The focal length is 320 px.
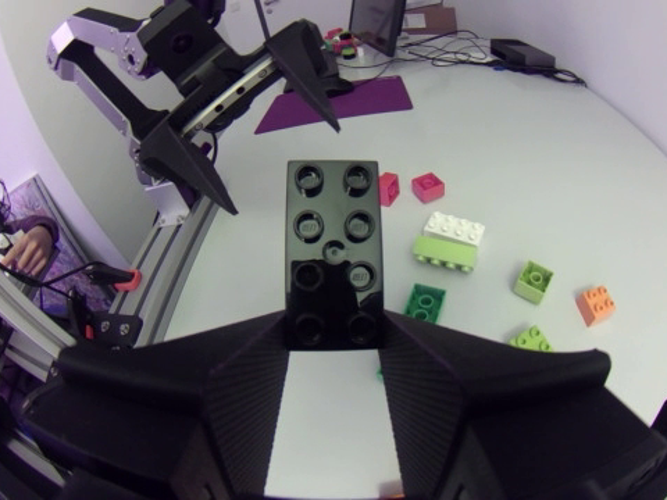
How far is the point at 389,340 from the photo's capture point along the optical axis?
0.095 meters

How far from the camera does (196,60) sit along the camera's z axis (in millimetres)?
177

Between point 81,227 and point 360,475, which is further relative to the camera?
point 81,227

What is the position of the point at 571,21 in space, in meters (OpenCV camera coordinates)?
(0.688, -0.649, 0.527)

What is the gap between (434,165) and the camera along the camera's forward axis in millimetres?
440

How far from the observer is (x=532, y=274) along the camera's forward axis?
0.859ft

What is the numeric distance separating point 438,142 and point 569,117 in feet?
1.072

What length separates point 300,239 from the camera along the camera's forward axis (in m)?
0.104

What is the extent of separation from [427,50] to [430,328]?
3.761 feet

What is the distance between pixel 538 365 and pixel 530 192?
0.403 m

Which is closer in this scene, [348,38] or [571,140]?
[571,140]

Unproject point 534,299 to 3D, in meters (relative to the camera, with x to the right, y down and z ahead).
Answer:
(0.190, 0.049, 0.255)

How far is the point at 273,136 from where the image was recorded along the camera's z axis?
0.624 meters

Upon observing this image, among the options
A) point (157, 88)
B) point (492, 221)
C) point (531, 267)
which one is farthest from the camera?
point (157, 88)

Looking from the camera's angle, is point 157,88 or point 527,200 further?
point 157,88

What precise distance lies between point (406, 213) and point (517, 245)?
142mm

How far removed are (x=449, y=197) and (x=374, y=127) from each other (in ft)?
0.819

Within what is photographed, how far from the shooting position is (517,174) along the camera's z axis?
15.39 inches

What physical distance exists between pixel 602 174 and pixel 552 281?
0.257 metres

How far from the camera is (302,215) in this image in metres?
0.104

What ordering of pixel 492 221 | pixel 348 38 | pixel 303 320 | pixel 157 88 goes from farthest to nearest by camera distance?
1. pixel 157 88
2. pixel 348 38
3. pixel 492 221
4. pixel 303 320

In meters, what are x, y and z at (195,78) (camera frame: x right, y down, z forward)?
(-0.095, -0.115, 0.178)

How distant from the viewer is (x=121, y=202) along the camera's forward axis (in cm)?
121.3
